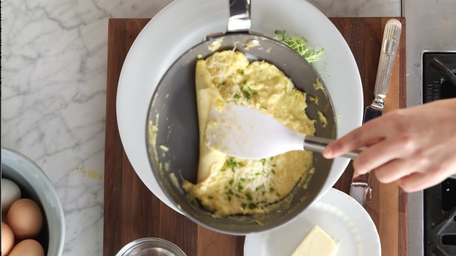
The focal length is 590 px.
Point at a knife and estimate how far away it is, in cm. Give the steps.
Pixel: (379, 96)
Opposite edges: (357, 200), (393, 19)
Size in pixels = sqrt((393 - 357)^2 + (200 - 19)^2) = 185 px
Actual size: about 23.9 cm
Distance from the camera = focal length * actual size / size in pixels = 590 * 23.9 / 185 = 76.2 cm
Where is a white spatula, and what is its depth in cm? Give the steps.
Pixel: (256, 135)
Opposite edges: (208, 126), (357, 154)
Size in pixels = sqrt((357 - 208)^2 + (154 - 126)^2) = 152 px
Actual size: about 17.5 cm
Distance from the camera = focal length * actual size / size in pixels = 590 * 17.5 / 152 = 67.9 cm
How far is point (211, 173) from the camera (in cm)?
71.0
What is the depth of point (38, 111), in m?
0.82
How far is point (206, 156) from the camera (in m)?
0.71
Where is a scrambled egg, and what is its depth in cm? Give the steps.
Pixel: (238, 173)
Opposite edges: (242, 53), (247, 213)
Size in pixels = sqrt((247 - 242)^2 + (213 - 53)^2) = 160 px
Actual size: about 19.4 cm
Distance from the camera = focal length * actual size / size in pixels = 590 * 19.4 / 160 = 71.5 cm
